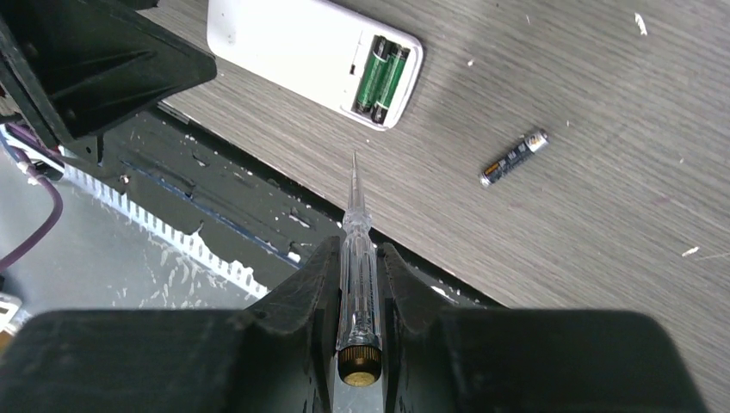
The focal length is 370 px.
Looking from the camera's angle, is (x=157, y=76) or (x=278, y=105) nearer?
(x=157, y=76)

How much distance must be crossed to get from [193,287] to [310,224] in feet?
0.58

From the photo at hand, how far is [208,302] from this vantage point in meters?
0.39

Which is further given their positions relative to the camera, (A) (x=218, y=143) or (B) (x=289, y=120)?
(A) (x=218, y=143)

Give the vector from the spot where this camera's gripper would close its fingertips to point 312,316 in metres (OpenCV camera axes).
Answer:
(-0.008, 0.005, -0.075)

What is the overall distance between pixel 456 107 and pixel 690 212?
13.5 centimetres

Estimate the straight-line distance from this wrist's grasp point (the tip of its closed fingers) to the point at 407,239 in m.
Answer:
0.12

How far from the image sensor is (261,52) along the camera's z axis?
223 millimetres

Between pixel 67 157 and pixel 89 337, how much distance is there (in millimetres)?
426

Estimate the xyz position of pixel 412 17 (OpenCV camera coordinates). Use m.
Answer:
(0.025, -0.103, 0.201)

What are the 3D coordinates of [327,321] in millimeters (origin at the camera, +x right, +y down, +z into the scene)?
(-9, 26, 84)

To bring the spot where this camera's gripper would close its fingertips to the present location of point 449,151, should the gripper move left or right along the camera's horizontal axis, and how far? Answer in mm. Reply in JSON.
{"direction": "right", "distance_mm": 53}

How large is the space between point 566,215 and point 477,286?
79 mm

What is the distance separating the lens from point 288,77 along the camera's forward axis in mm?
224

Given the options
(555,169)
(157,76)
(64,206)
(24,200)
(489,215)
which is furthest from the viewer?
(24,200)

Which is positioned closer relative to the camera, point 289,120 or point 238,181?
point 289,120

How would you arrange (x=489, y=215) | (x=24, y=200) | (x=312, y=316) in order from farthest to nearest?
(x=24, y=200) → (x=489, y=215) → (x=312, y=316)

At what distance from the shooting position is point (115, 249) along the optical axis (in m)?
0.41

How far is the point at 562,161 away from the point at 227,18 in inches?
8.32

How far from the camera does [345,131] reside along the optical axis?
246 millimetres

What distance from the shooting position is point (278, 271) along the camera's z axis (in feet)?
1.07

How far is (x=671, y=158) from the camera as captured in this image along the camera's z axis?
0.19m

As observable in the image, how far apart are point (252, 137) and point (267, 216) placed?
6.6 cm

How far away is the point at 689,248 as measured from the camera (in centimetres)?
20.1

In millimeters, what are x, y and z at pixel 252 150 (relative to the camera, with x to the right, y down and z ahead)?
(-87, -44, 281)

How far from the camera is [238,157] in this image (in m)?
0.29

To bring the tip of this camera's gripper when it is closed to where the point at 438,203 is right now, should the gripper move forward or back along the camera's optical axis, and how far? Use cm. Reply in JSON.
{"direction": "forward", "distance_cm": 9.5}
